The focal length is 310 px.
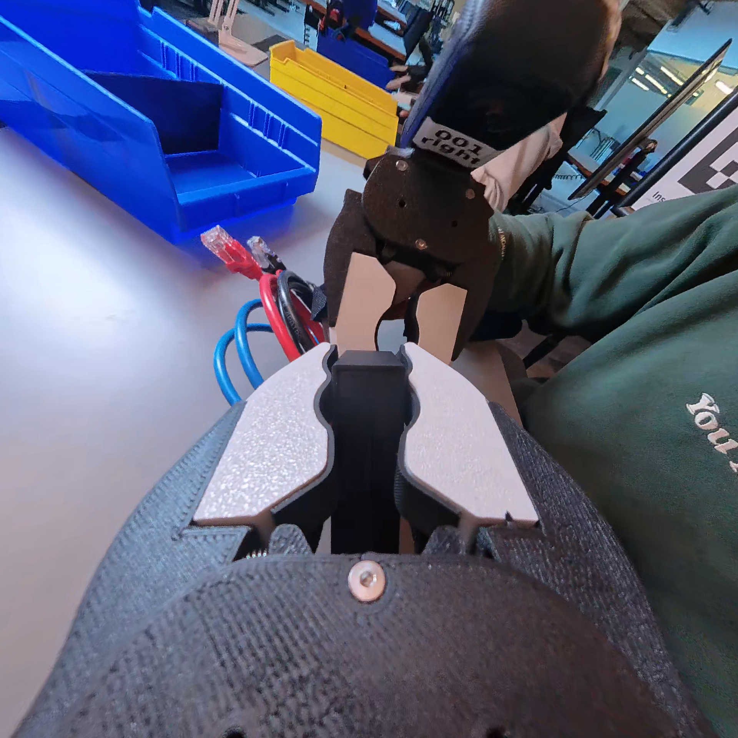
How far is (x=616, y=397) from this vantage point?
10.67 inches

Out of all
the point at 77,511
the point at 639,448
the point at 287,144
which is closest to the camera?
the point at 77,511

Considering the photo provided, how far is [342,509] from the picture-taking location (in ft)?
0.348

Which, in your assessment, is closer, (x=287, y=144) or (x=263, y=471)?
(x=263, y=471)

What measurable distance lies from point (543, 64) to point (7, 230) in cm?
36.2

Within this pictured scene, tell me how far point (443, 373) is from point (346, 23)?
2.863 m

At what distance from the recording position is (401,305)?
212 mm

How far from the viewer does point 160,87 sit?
32.3 centimetres

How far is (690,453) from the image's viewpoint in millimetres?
220

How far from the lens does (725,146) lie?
518 mm

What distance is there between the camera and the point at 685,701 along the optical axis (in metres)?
0.042

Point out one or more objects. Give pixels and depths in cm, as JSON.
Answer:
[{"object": "switch", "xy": [365, 383], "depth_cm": 9.9}, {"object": "red plug", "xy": [227, 249], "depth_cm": 17.4}, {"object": "desk", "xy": [100, 379], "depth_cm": 20.1}]

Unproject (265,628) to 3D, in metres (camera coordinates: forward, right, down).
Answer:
(0.045, -0.015, 0.037)

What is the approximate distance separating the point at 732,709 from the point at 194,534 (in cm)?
30.1

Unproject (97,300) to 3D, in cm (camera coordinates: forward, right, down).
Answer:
(23.2, -20.4, -5.1)

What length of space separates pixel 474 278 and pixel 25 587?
0.858 ft

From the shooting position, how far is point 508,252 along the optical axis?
0.331 meters

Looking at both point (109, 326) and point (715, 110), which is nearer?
point (109, 326)
